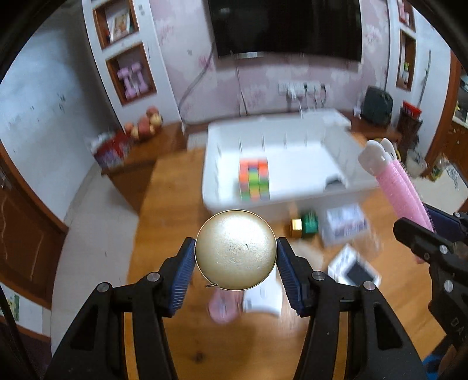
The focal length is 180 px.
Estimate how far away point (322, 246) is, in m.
0.262
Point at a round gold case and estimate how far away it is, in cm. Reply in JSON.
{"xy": [235, 249], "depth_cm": 9.9}
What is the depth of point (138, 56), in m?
0.769
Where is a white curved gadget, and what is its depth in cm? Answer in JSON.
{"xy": [263, 298], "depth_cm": 20.9}
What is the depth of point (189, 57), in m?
0.864
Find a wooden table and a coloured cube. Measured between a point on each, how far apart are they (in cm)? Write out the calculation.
Wooden table: at (164, 204), depth ≈ 36.6 cm
Coloured cube: at (253, 180), depth ≈ 30.2 cm
Difference across the image ≈ 18.9 cm
Depth difference = 36.6 − 30.2 = 6.4 cm
Total distance = √(difference across the image² + depth difference²) = √(18.9² + 6.4²) = 20.0 cm
